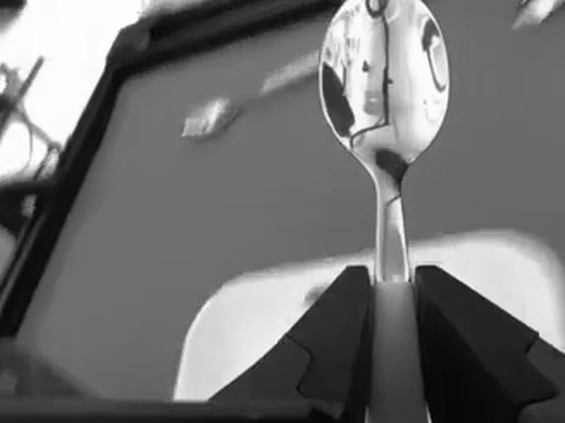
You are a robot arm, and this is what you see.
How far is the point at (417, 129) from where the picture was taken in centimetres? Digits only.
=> 11.5
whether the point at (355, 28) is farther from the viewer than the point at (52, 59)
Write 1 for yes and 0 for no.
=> 0
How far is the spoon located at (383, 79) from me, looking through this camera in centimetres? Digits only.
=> 11.6
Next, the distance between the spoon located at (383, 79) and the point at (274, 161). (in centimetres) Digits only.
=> 26.9
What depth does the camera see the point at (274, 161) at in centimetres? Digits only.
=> 38.3
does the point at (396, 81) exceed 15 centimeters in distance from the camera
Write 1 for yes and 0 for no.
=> 0
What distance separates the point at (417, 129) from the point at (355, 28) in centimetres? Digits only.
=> 2.7
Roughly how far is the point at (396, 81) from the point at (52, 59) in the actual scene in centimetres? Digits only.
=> 308.6
